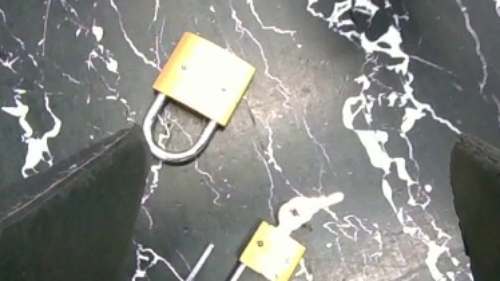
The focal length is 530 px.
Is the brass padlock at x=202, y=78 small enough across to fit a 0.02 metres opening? nope
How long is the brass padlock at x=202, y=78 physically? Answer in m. 0.072 metres
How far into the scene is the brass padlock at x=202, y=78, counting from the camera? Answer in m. 0.300 metres
